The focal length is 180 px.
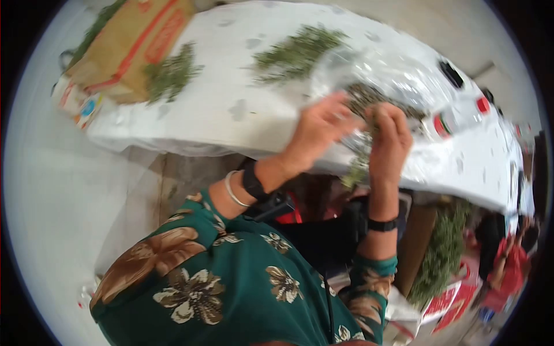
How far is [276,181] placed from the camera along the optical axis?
27.3cm

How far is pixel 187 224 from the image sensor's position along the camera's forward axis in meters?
0.234

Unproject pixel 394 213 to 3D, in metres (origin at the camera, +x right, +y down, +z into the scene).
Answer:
(0.193, 0.059, 0.238)

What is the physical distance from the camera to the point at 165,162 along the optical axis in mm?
1171

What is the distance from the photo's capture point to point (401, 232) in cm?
70.2

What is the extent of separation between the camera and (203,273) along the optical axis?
153 millimetres

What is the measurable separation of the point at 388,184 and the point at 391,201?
0.105 feet

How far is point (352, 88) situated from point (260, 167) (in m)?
0.270

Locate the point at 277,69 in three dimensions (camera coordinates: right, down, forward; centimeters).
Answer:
(0.3, -24.1, 34.5)

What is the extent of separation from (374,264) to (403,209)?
24.22 inches

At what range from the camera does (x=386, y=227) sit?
0.248 meters

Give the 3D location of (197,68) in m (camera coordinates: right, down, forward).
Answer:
(-0.191, -0.263, 0.343)

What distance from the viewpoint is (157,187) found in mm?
1141

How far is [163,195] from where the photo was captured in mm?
1180

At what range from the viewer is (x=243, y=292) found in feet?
0.520
